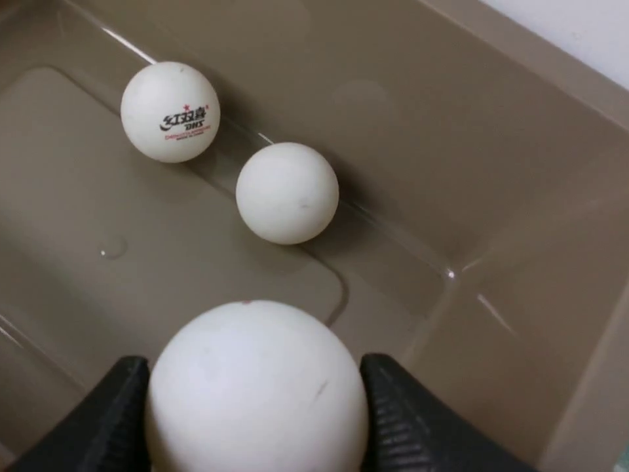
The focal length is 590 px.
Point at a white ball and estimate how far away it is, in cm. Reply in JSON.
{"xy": [257, 407], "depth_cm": 9.0}
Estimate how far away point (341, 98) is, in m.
0.224
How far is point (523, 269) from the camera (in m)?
0.205
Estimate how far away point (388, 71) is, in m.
0.203
